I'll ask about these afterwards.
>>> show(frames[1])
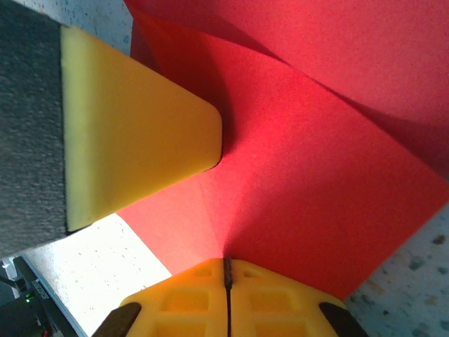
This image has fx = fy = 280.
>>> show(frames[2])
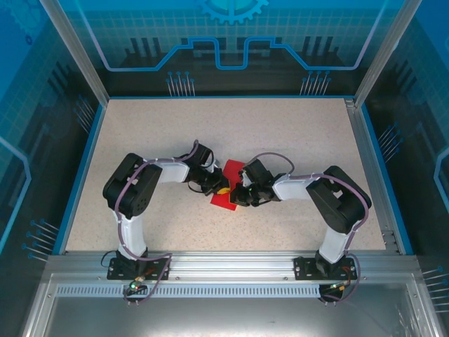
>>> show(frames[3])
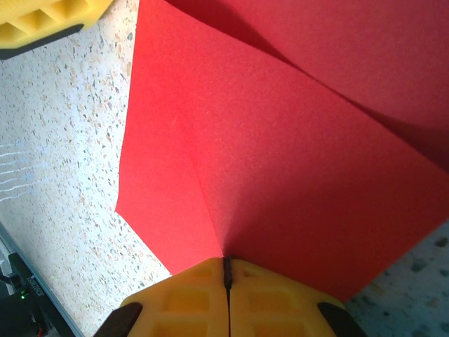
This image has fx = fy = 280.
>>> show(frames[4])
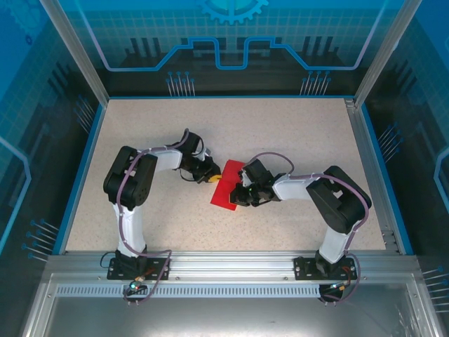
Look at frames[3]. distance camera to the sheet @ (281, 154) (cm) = 6.7
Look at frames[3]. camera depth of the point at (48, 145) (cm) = 18.6
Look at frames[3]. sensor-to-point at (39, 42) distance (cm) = 10.0
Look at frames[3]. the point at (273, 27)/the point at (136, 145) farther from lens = point at (136, 145)
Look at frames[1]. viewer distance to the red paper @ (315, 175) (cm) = 6.3
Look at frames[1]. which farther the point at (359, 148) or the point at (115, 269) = point at (115, 269)
